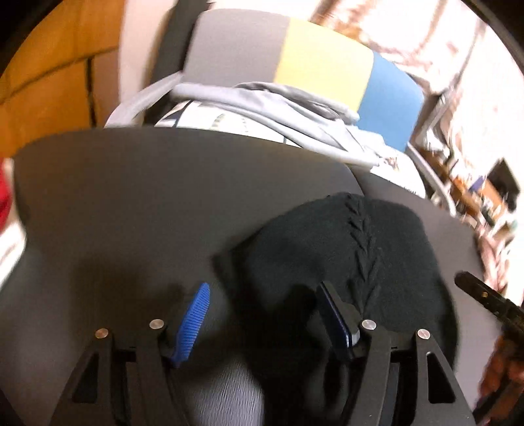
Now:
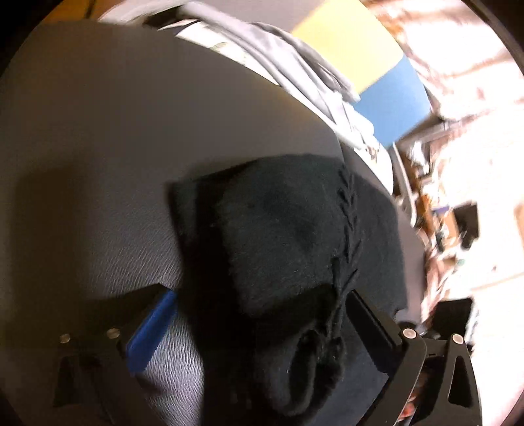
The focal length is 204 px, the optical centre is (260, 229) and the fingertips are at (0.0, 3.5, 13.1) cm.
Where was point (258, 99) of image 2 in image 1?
[265, 161]
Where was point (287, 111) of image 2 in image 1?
[295, 162]
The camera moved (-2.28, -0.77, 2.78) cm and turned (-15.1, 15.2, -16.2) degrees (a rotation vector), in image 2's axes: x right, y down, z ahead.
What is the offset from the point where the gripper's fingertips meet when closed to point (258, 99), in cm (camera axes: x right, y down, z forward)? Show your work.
Match in image 1: (265, 161)
Lens distortion: too large to triangulate
Depth ≈ 22.2 cm
Right of the camera ≈ -0.3 cm
Down from the camera ≈ -16.7 cm
From the fingertips = (right, down, depth) - fingertips = (-0.3, -16.7, 22.2) - (0.0, 3.5, 13.1) = (-0.3, -20.2, 9.1) cm
Between the fingers? no
